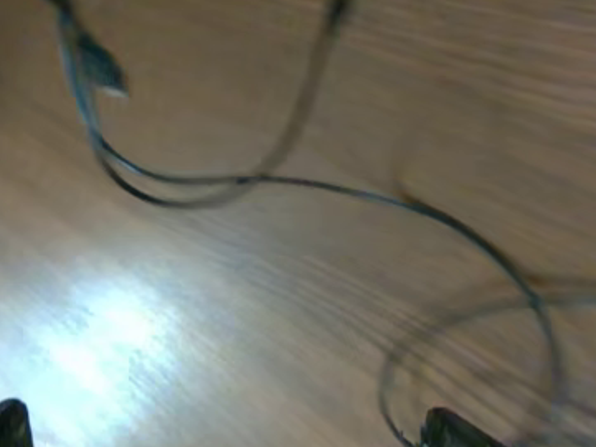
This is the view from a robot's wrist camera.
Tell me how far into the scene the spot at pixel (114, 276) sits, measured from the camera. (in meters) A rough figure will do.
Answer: approx. 0.45 m
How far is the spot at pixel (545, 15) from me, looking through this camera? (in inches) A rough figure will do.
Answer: approx. 12 in
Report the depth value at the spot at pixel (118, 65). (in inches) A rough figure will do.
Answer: approx. 18 in
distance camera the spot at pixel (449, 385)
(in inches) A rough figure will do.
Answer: approx. 12 in
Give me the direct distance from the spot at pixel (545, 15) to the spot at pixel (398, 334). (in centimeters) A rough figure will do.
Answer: approx. 19 cm
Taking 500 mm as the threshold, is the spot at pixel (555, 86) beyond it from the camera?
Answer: no
